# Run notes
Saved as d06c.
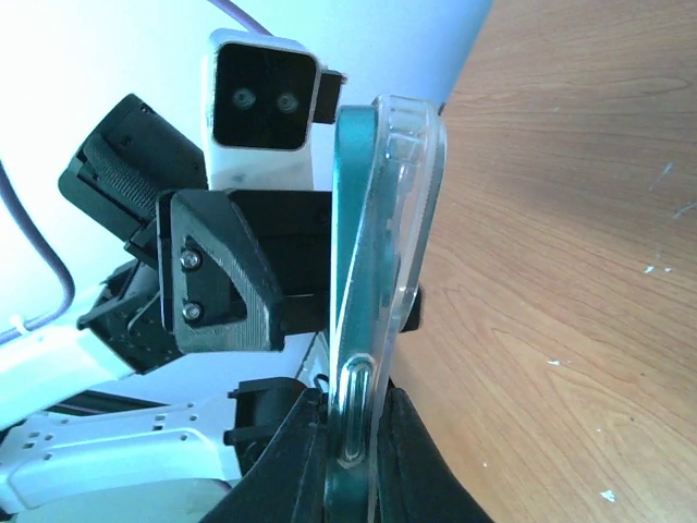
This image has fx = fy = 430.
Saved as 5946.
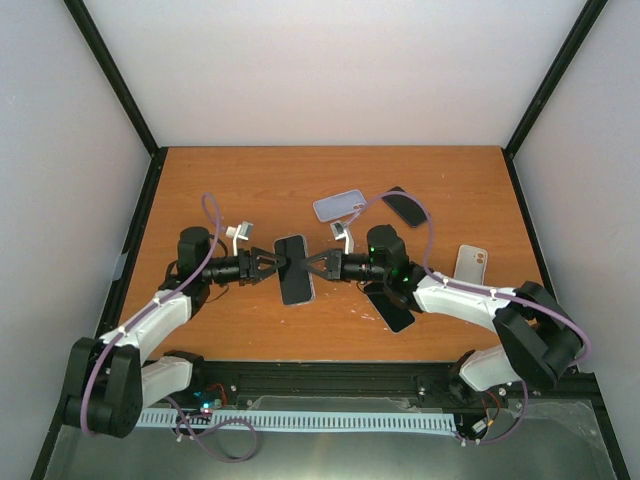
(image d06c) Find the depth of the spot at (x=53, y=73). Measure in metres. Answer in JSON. {"estimate_m": 0.512}
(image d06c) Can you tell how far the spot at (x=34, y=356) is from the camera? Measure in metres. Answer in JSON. {"estimate_m": 0.285}
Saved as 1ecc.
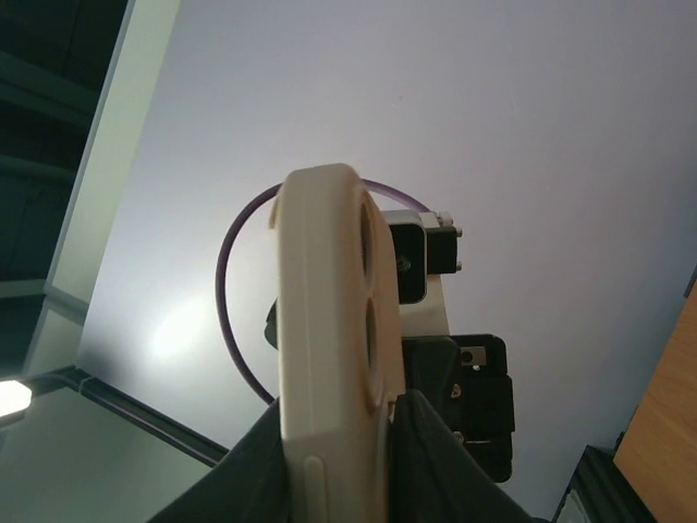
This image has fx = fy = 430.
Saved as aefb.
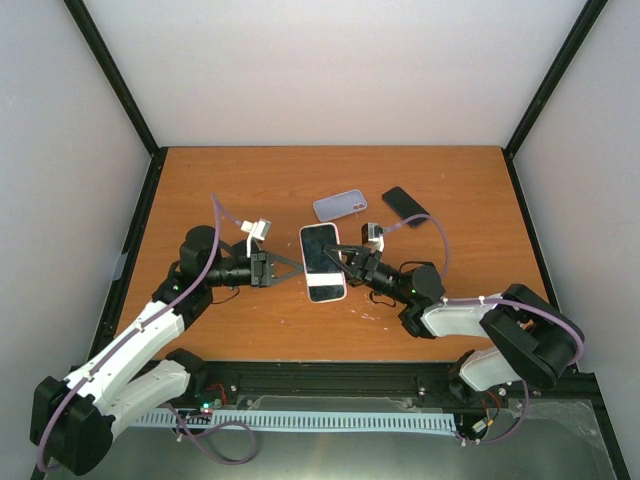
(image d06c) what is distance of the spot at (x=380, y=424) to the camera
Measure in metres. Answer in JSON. {"estimate_m": 0.076}
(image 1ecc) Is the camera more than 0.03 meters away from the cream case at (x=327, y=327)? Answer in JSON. {"estimate": true}
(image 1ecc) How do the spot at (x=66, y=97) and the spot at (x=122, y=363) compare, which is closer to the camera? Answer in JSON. {"estimate": "spot at (x=122, y=363)"}
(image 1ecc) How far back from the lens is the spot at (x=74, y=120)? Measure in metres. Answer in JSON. {"estimate_m": 2.286}
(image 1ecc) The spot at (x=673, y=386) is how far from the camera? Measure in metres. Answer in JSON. {"estimate_m": 0.480}
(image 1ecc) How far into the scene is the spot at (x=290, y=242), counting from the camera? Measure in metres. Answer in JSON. {"estimate_m": 0.070}
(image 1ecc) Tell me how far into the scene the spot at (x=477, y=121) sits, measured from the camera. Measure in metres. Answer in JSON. {"estimate_m": 0.658}
